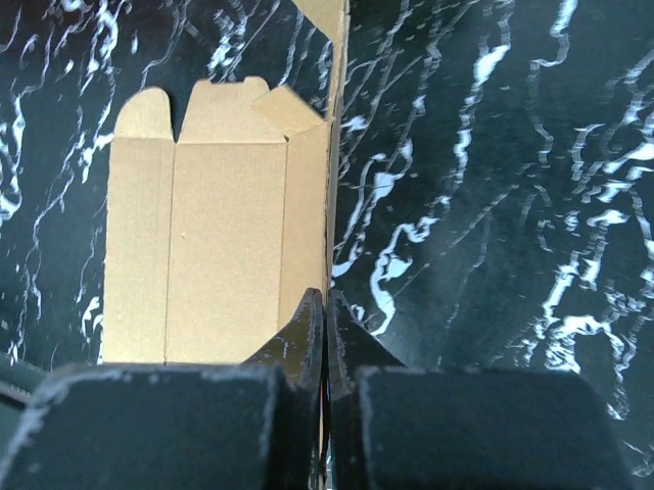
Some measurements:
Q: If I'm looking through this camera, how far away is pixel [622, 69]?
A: 26.5 centimetres
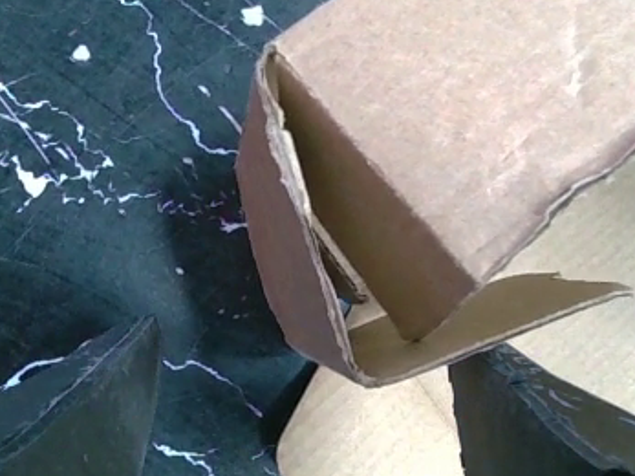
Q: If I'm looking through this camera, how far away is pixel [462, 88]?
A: 10.8 centimetres
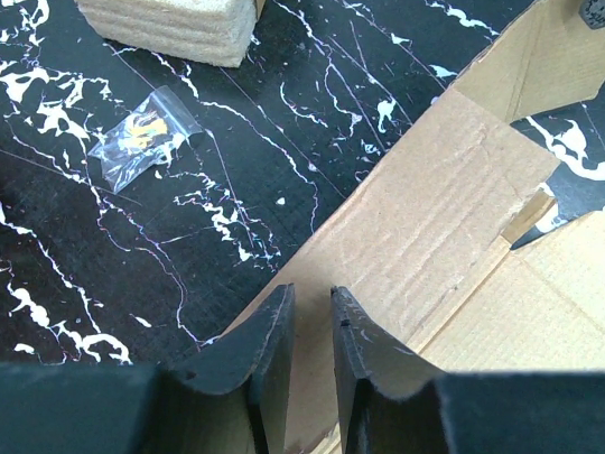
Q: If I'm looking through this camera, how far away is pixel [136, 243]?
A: 25.4 centimetres
